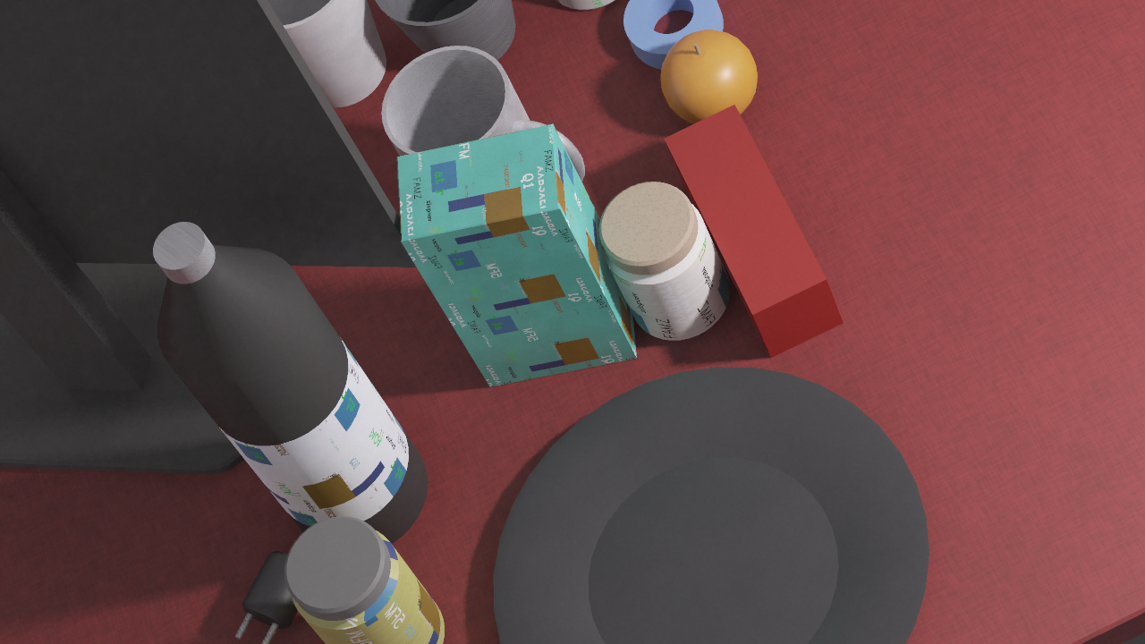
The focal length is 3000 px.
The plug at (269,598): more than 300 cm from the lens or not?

no

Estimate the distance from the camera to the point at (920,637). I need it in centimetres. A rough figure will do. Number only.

174

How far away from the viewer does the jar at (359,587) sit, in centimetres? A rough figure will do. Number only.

172

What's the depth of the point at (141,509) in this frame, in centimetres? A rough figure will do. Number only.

193

